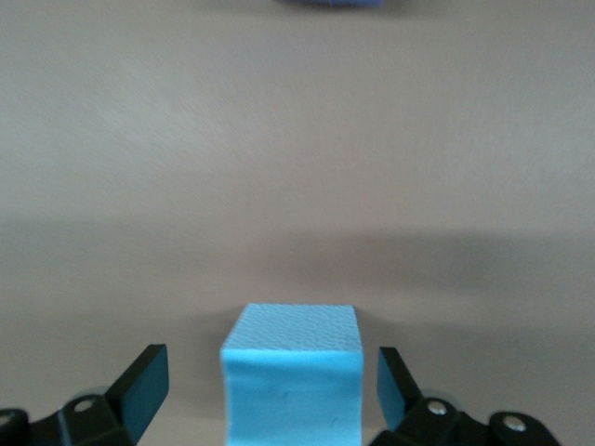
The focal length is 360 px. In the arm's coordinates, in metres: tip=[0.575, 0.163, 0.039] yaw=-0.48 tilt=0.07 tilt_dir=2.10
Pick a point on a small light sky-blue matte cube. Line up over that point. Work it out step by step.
Small light sky-blue matte cube: pixel (292, 358)
Where the gripper would land: (276, 355)
Offset right in the image ≈ 0.008 m
Offset up in the image ≈ 0.006 m
Image right, in the arm's axes = (cos(yaw), sin(yaw)) = (cos(-0.48), sin(-0.48)) = (0.887, -0.462)
Image up, in the arm's axes = (-sin(yaw), cos(yaw)) = (0.462, 0.887)
Move = offset right × image right + offset up × image up = 0.008 × (0.887, -0.462) + 0.006 × (0.462, 0.887) = (0.010, 0.002) m
Goal = tip + move = (0.575, 0.163) + (0.010, 0.002) = (0.585, 0.165) m
Length of the move = √(0.010² + 0.002²) = 0.010 m
Lined up before the move (within 0.02 m)? 0.010 < 0.02, so yes
